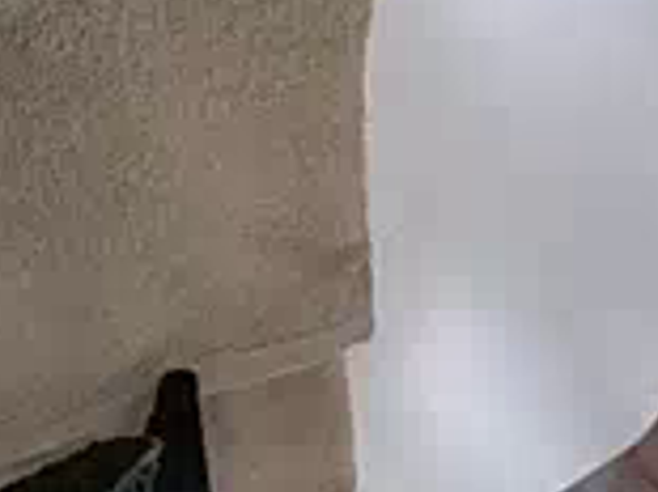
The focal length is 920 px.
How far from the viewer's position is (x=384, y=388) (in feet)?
1.631

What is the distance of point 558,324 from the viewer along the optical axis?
0.559 meters

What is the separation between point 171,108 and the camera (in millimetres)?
277

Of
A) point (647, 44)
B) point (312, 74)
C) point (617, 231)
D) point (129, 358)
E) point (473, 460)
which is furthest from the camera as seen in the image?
point (473, 460)

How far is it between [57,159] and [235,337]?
0.113 metres

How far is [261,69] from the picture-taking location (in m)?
0.280

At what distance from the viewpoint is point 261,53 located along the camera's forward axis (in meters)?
0.276

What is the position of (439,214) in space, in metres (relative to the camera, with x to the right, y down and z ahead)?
(0.050, -0.014, 0.409)

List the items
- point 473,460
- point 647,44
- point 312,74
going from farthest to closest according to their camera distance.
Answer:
point 473,460 > point 647,44 > point 312,74

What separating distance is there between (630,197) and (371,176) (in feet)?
0.638

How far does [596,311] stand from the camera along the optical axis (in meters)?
0.578

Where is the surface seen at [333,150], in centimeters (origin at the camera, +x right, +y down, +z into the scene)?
(0.3, -3.2, 31.1)

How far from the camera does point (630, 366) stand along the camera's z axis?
69.2 centimetres

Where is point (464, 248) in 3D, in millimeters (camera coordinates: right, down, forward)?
(66, 1, 440)

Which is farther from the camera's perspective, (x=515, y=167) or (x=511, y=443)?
(x=511, y=443)

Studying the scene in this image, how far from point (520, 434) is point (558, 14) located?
1.287ft

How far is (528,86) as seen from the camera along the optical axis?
0.373 metres

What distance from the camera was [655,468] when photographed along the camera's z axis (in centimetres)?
451.8

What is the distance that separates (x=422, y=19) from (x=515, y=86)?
0.227 ft

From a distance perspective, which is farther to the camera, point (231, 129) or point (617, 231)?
point (617, 231)

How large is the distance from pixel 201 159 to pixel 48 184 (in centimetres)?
4.3

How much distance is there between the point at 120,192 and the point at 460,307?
23.3 cm

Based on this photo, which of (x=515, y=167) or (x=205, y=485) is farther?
(x=515, y=167)
